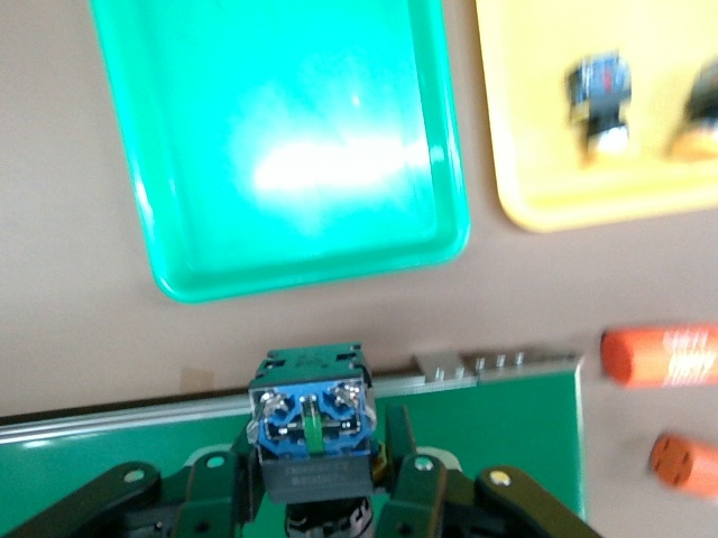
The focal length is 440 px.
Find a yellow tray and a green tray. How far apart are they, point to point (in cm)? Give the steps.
Yellow tray: pixel (534, 39), depth: about 34.0 cm
Green tray: pixel (290, 135), depth: about 34.9 cm
Offset across the image: about 20.8 cm
Depth offset = 34.9 - 34.0 = 0.9 cm
Straight-line distance = sqrt(offset across the image^2 + depth offset^2) = sqrt(20.8^2 + 0.9^2) = 20.8 cm
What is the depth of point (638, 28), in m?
0.341
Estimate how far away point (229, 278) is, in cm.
35.2
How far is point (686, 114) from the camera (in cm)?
35.1
